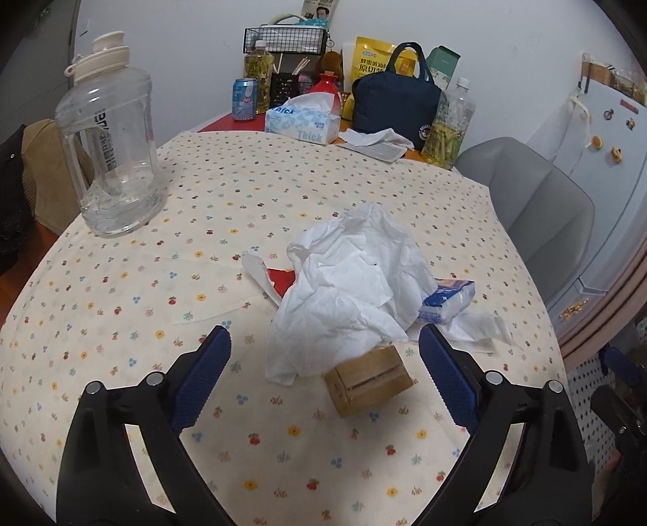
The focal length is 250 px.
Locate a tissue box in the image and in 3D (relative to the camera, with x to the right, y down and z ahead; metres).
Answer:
(301, 121), at (-0.041, -0.261, 0.423)

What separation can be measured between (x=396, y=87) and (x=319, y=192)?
394 millimetres

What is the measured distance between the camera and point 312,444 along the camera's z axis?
0.12 meters

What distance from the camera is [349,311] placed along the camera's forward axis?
14.9cm

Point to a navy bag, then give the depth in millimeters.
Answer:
(394, 105), 497 millimeters

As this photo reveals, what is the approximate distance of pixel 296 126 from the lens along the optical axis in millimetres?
429

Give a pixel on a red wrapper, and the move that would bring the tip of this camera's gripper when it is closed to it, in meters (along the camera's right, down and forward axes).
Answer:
(281, 279), offset (-0.027, -0.021, 0.029)

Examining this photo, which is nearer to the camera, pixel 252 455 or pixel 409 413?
pixel 252 455

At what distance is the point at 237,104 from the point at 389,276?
57.8cm

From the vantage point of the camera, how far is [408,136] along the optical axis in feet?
1.77

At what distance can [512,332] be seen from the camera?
0.673 feet

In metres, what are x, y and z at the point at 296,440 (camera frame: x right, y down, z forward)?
(-0.017, 0.112, 0.123)

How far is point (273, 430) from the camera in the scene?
12.5 cm

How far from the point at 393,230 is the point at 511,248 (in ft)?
1.03

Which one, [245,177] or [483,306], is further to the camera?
[245,177]

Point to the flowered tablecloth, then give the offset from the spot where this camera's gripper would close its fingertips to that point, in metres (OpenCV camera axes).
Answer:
[182, 243], offset (-0.141, -0.050, 0.090)

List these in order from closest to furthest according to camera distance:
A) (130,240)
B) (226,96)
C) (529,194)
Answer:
(130,240), (529,194), (226,96)

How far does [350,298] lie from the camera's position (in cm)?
15.3

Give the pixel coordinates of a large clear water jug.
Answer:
[113, 150]

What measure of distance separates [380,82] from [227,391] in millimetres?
639

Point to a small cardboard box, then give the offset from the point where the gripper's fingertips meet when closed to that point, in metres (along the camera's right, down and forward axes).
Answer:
[368,382], offset (0.027, 0.038, 0.001)

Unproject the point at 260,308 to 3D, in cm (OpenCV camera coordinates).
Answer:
(-4.9, 3.9, 18.8)

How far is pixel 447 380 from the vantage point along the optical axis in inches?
3.12
